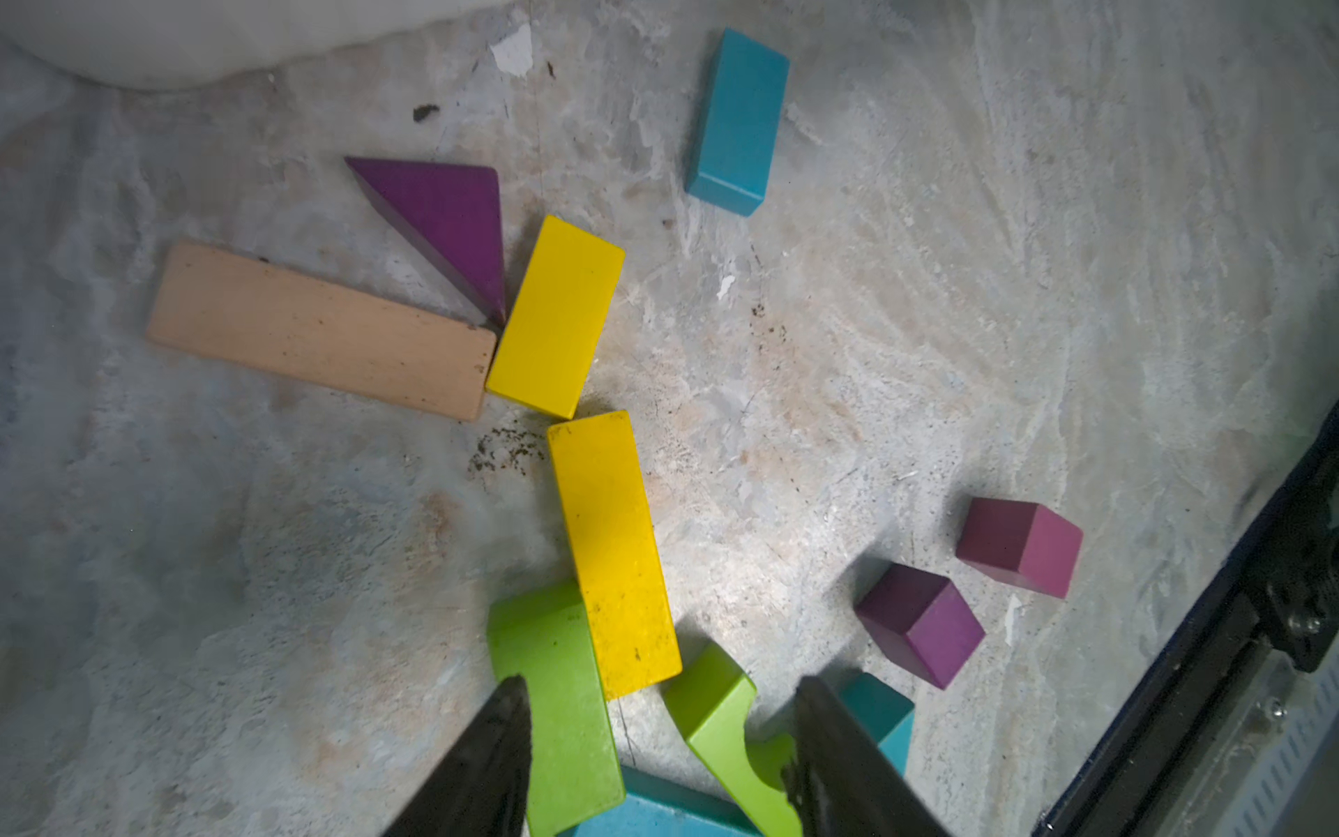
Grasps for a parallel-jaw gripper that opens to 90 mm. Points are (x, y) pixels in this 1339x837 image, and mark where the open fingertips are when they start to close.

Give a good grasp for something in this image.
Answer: [[984, 597], [1015, 488]]

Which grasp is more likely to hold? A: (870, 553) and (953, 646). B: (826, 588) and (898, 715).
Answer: A

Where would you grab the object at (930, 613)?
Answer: [[850, 586], [907, 693]]

